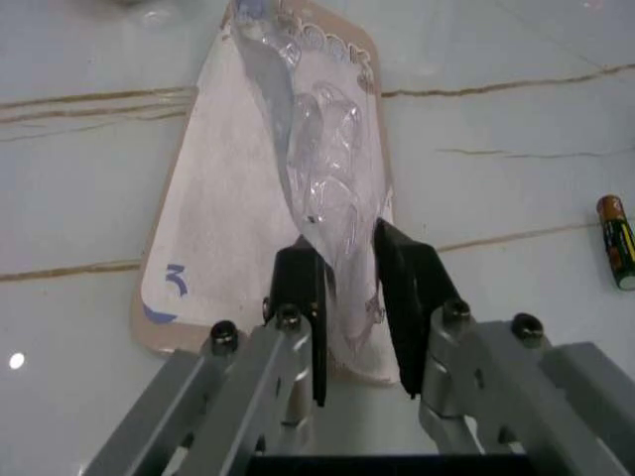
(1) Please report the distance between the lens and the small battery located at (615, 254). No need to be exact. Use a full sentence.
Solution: The small battery located at (615, 254) lies at roughly 0.15 meters from the camera.
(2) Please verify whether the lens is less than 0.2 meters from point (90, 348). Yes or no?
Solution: yes
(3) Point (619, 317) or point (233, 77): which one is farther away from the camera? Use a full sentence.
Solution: When point (619, 317) and point (233, 77) are compared by camera distance, the farther is point (233, 77).
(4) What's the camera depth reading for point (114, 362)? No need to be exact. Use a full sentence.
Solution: From the viewpoint of this photo, point (114, 362) is 0.11 meters away.
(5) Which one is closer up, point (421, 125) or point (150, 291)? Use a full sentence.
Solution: Comparing how far point (421, 125) and point (150, 291) are from the camera, the nearer is point (150, 291).
